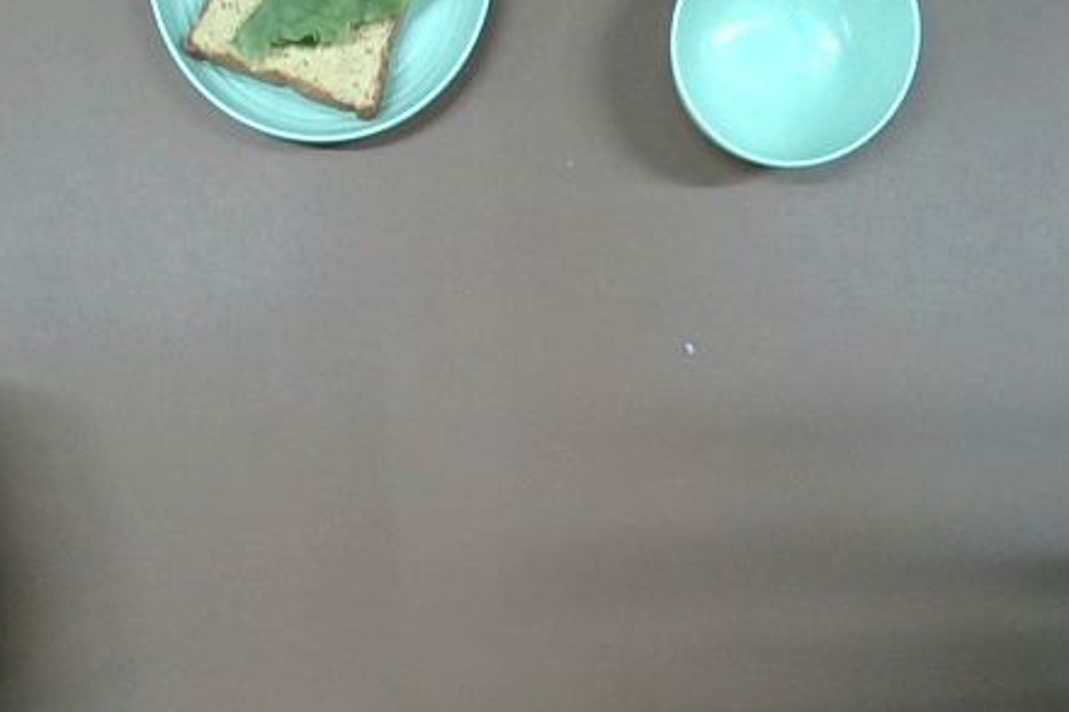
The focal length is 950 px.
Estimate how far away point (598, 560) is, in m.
0.60
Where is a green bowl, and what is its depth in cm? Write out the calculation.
Location: (798, 10)
Edge pixels: (671, 37), (919, 37)
Span in the image = 919 - 671 = 248 px
Real span ~ 13.5 cm
Depth = focal length * real span / span in the image = 950 * 13.5 / 248 = 51.7 cm
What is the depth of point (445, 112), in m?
0.57
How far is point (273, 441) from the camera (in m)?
0.59
